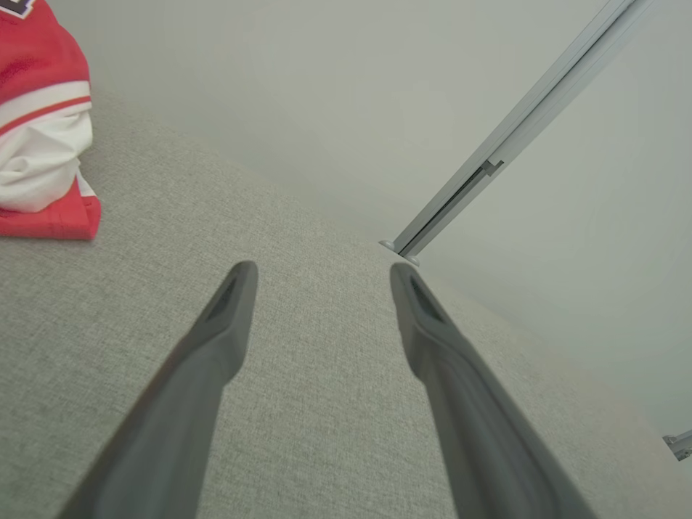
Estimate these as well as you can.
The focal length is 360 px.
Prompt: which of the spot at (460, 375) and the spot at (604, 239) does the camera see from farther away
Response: The spot at (604, 239)

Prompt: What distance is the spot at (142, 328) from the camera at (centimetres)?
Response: 19.3 cm

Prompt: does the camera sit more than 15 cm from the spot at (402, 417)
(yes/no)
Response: Yes

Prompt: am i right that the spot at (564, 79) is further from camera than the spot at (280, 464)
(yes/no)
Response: Yes

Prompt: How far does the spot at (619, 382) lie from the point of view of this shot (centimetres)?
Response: 96.2 cm

